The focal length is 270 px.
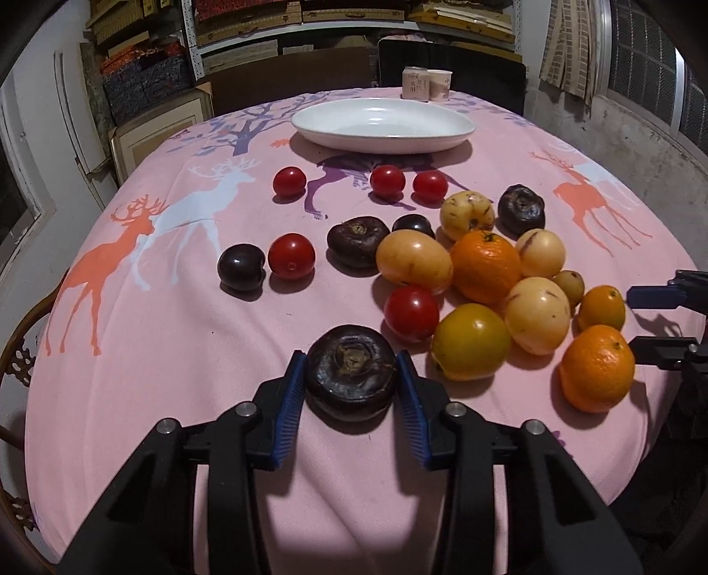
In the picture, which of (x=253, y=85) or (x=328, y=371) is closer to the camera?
(x=328, y=371)

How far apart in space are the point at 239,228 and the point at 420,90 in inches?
22.08

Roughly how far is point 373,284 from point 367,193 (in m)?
0.11

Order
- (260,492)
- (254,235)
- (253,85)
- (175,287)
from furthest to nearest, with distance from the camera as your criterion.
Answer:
(253,85) → (254,235) → (175,287) → (260,492)

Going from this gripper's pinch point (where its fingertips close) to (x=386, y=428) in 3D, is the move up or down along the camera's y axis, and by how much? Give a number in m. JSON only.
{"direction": "down", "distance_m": 0.027}

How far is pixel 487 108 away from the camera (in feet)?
1.61

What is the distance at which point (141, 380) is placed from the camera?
0.403 feet

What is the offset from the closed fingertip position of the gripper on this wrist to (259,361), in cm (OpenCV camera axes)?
(-4.7, 0.1, 0.2)

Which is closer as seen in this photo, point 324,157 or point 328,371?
point 328,371

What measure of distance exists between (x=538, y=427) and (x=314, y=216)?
0.680 ft

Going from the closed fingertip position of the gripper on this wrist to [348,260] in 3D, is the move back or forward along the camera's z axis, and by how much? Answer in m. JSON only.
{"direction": "forward", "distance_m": 0.041}

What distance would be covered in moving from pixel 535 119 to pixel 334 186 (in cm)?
189.0

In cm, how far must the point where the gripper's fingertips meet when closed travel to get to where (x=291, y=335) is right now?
3.8

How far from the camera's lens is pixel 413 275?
0.443ft

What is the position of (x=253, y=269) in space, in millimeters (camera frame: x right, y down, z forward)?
(-59, -13, 159)

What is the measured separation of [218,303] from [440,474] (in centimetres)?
15.6

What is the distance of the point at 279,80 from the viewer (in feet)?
3.38

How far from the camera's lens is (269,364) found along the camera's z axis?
5.20 inches

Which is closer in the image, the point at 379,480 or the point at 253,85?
the point at 379,480

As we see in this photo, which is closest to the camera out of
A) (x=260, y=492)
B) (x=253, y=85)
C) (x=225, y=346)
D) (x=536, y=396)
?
(x=260, y=492)

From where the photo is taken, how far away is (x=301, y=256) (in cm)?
16.1

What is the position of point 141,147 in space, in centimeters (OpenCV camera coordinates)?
(-110.1, -75.9, 96.9)

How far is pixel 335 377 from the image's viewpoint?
106mm

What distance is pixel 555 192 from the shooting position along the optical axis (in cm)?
24.5

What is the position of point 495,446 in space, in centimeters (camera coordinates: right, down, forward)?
(4.3, 4.6, 6.2)

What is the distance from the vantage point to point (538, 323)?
110 mm

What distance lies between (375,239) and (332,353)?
0.09 m
